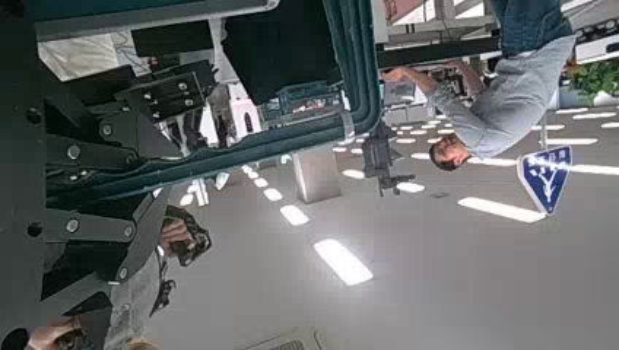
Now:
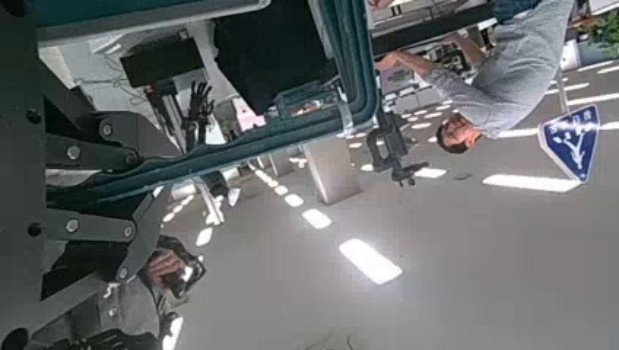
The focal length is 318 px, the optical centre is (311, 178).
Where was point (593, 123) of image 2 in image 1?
[566, 162]
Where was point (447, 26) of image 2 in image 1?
[454, 52]
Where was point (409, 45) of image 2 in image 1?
[417, 63]
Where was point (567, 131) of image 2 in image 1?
[542, 166]
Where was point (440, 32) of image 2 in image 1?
[447, 56]
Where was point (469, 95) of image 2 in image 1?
[466, 118]
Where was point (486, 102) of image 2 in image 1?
[481, 127]
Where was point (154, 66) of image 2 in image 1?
[162, 39]
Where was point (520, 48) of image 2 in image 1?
[518, 84]
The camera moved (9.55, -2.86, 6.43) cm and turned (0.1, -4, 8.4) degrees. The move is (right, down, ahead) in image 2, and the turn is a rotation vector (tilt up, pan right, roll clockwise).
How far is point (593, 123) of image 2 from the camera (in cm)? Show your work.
In image 1: (566, 162)
Lens distortion: small
Corrected for the turn = (566, 162) rotated by (-0.1, 4, -8.4) degrees = (599, 121)
Disparity in x = 599 - 593 = 6 px, too small to triangulate
Depth by eye: about 219.1 cm
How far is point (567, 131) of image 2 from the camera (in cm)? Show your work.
In image 1: (542, 166)
Lens distortion: small
Corrected for the turn = (542, 166) rotated by (-0.1, 4, -8.4) degrees = (573, 129)
Disparity in x = 573 - 567 = 6 px, too small to triangulate
Depth by eye: about 214.4 cm
